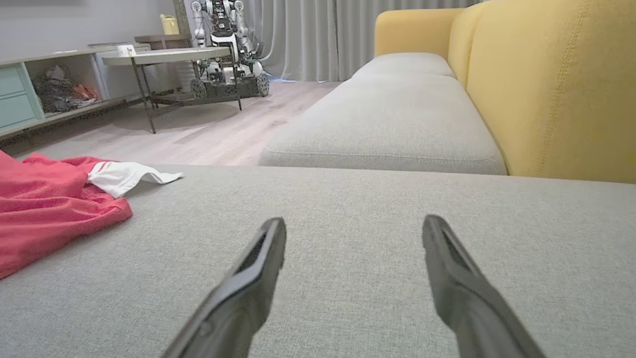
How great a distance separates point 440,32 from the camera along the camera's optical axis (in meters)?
2.588

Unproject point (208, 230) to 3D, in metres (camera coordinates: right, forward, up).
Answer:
(-0.122, 0.399, -0.058)

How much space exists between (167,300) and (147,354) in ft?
0.163

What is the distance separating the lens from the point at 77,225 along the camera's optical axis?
0.395 metres

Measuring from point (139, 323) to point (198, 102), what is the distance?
2.686 m

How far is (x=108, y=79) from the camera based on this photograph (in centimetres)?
247.9

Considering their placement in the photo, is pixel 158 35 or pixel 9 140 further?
pixel 158 35

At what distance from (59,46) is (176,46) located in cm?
85.7

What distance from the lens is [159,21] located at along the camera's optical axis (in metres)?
3.350

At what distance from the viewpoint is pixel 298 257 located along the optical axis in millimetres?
340

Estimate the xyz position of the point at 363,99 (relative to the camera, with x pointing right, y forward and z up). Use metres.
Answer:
(0.146, 1.089, 0.254)

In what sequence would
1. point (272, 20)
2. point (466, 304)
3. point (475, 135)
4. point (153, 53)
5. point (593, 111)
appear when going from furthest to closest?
point (272, 20) → point (153, 53) → point (475, 135) → point (593, 111) → point (466, 304)

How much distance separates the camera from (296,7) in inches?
149.79

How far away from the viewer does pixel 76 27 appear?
8.507 feet

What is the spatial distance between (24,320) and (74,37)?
2.972m

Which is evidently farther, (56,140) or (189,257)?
(56,140)

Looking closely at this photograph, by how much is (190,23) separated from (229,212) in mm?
3584

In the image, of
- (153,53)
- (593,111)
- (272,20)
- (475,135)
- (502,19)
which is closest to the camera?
(593,111)

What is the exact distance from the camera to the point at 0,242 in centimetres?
36.4

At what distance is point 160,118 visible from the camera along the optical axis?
2.656 m

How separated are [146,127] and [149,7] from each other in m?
1.509

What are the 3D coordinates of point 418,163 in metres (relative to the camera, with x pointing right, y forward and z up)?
(0.212, 0.711, 0.031)

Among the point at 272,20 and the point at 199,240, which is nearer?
the point at 199,240
